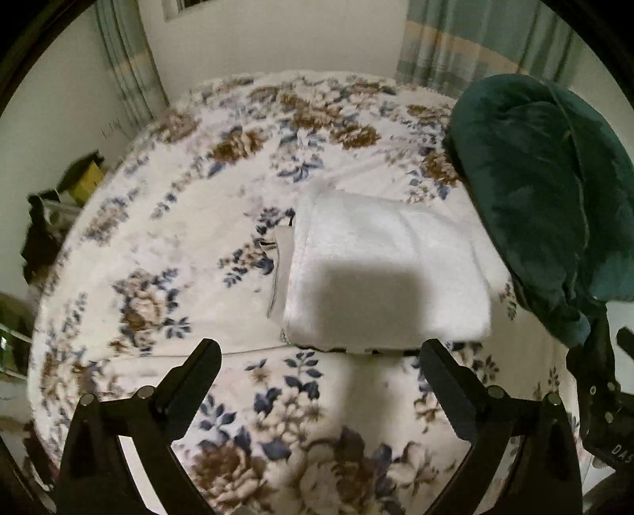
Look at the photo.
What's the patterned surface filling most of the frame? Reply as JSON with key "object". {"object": "floral bedspread"}
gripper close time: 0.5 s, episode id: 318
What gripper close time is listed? The gripper close time is 0.5 s.
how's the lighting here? Dim and uneven, with shadows
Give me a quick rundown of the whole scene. A wide-angle view looks over a bed with a floral cover, with a folded white fuzzy cloth lying near the middle. Two black gripper jaws reach in from the bottom, and a dark green plush fabric item is at the right. Plaid curtains and pale walls are visible at the back.
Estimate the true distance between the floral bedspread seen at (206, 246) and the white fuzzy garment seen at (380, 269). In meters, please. approx. 0.326 meters
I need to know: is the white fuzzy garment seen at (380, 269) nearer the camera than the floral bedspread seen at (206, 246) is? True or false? true
